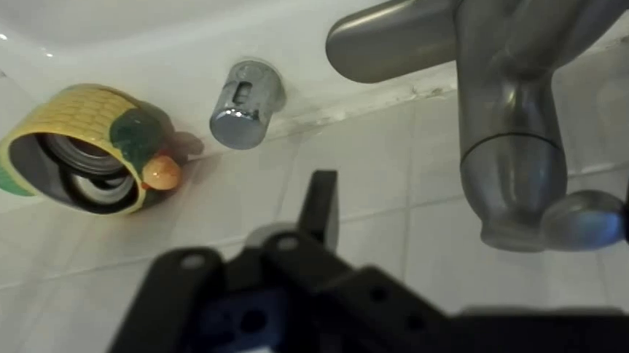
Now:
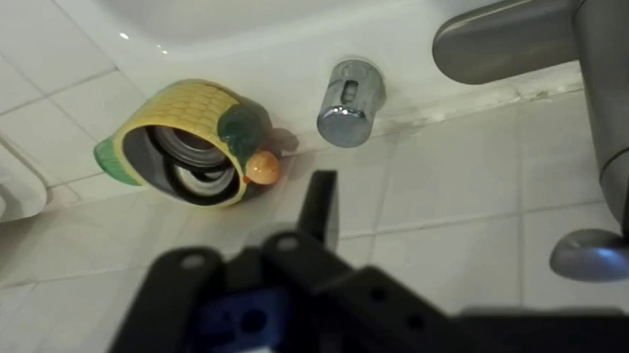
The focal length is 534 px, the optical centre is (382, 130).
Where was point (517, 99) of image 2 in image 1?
[413, 96]
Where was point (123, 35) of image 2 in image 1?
[2, 36]
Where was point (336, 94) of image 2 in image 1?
[228, 96]
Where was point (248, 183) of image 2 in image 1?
[148, 189]
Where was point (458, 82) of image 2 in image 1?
[354, 81]
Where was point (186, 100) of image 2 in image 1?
[76, 105]
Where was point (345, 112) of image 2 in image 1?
[238, 114]
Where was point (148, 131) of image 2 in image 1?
[39, 139]
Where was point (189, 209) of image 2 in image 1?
[90, 219]
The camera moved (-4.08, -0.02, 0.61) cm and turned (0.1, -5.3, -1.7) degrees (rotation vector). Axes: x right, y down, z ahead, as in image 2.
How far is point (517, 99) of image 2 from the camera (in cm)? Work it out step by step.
Match in image 1: (413, 96)
Lens distortion: small
Without the rotation = (413, 96) rotated by (-0.1, 5.3, 1.7) degrees = (464, 98)
Disparity in x = 464 - 517 = -53 px
Pixels from centre = 464 - 382 = 82 px
Depth = (focal length * move right - pixels from centre * move ahead) / disparity = (534 * (-4.08) - 82 * 0.61) / (-53) = (-2178.72 - 50.02) / (-53) = -2228.74 / (-53) = 42.1 cm
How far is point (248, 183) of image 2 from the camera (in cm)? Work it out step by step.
Match in image 1: (148, 189)
Lens distortion: small
Without the rotation = (148, 189) rotated by (-0.1, 5.3, 1.7) degrees = (203, 182)
Disparity in x = 203 - 248 = -45 px
Pixels from centre = 203 - 382 = -179 px
Depth = (focal length * move right - pixels from centre * move ahead) / disparity = (534 * (-4.08) - (-179) * 0.61) / (-45) = (-2178.72 - (-109.19)) / (-45) = -2069.53 / (-45) = 46.0 cm
